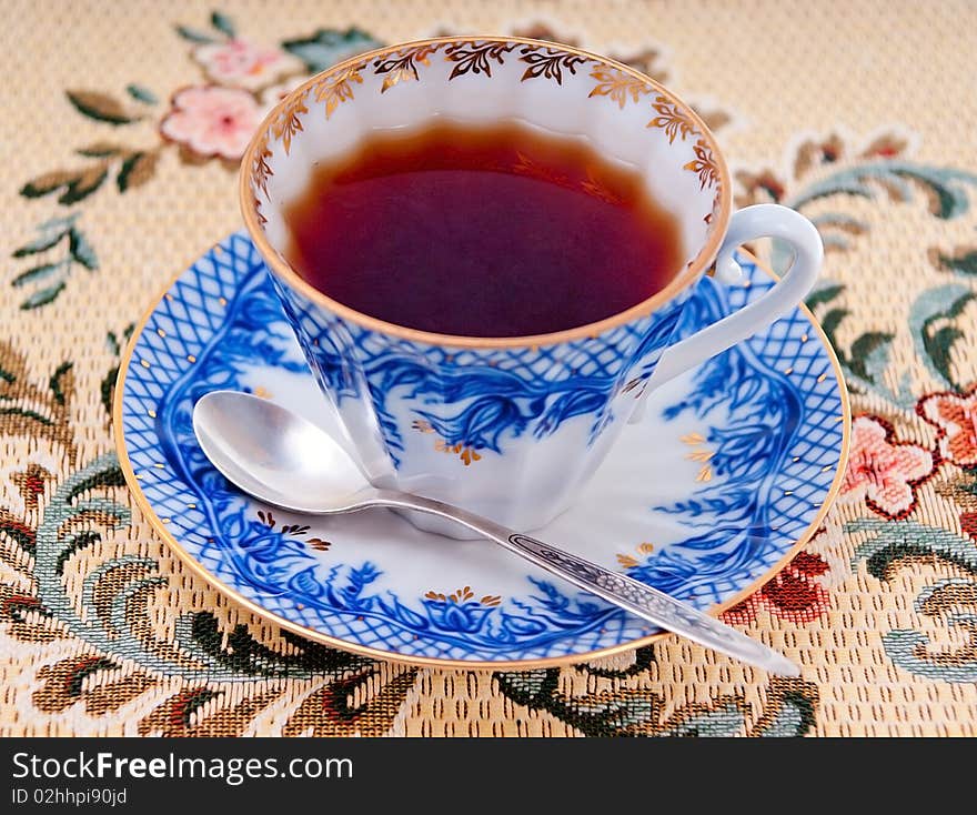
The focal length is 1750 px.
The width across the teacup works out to 91 mm.
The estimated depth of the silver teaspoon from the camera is 344 mm.
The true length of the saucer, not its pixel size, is 138 mm.
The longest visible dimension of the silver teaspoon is 128 mm.
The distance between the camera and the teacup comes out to 303 mm.
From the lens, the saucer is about 328 mm away.
